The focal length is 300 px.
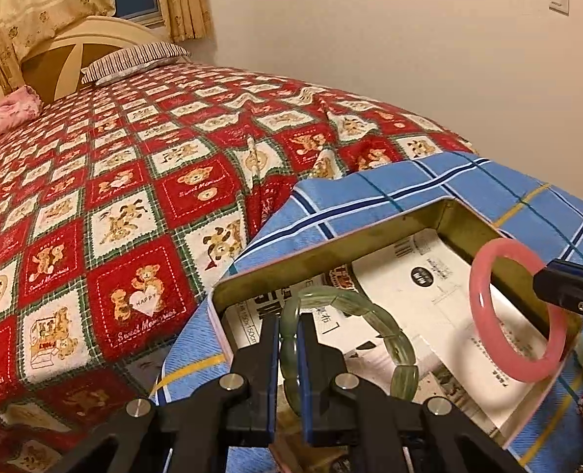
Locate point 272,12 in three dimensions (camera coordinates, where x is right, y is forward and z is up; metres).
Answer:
(-0.125, 1.751, 1.631)

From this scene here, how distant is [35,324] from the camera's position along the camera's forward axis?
0.20 metres

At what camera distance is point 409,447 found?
58 millimetres

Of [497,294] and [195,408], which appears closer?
[195,408]

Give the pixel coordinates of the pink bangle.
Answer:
(485,270)

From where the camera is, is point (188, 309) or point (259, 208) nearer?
point (188, 309)

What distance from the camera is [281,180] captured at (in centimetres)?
32.4

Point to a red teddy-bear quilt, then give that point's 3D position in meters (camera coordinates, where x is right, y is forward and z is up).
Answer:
[85,211], at (-0.246, 0.299, 0.032)

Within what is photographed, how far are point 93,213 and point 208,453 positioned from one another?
0.34 meters

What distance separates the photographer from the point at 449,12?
89.2 centimetres

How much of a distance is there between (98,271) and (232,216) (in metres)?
0.14

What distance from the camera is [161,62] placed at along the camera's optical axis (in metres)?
1.38

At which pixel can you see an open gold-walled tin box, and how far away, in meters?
(458, 213), 0.215 meters

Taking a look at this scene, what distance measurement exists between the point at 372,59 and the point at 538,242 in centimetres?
150.7

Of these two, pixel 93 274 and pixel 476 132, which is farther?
pixel 476 132

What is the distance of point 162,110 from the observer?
641 mm

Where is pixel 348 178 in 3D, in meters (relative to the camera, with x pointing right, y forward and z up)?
(0.055, 0.285, 0.056)

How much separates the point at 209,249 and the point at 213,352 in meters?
0.11

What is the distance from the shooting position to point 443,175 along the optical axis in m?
0.30

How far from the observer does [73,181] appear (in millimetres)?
378

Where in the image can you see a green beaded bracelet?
(355, 307)
